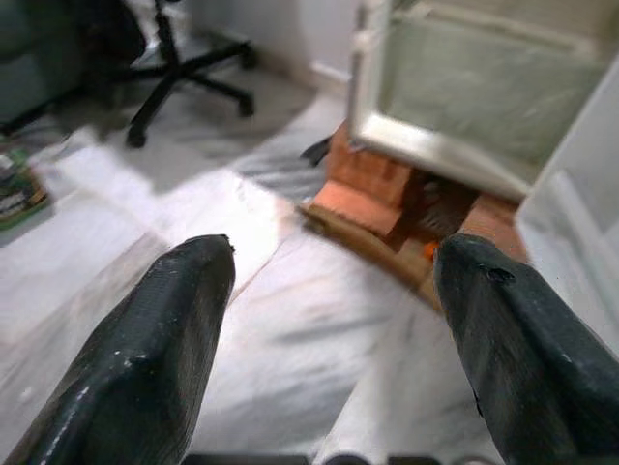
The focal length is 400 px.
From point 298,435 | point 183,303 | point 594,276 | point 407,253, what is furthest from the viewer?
point 407,253

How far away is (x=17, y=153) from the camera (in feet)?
3.14

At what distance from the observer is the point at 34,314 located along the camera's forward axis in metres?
0.86

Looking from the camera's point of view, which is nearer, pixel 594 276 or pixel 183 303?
pixel 183 303

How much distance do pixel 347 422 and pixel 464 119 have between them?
2.131ft

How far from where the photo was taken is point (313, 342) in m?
0.82

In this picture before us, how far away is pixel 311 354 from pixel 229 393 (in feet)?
0.57

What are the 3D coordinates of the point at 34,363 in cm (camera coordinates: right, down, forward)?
(-56.1, 26.4, 79.7)

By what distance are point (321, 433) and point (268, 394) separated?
0.12m

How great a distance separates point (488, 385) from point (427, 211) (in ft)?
3.29

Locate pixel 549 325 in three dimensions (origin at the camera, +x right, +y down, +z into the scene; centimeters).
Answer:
(3.7, 1.4, 6.2)

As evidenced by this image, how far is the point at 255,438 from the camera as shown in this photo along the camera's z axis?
2.332ft

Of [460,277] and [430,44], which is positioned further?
[430,44]

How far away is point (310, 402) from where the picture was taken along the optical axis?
751mm

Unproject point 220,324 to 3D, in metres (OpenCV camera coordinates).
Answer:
(-0.021, 0.021, 0.091)

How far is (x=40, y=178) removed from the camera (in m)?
1.11

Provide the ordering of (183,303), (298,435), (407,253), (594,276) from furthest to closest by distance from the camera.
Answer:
(407,253) → (298,435) → (594,276) → (183,303)

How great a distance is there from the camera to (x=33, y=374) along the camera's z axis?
0.78m

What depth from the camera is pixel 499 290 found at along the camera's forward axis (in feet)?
0.23

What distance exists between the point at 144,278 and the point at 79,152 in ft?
4.33

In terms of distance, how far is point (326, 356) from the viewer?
2.634 feet

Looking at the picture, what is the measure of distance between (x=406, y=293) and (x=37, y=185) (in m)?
0.96

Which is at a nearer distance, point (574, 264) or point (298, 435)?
point (574, 264)
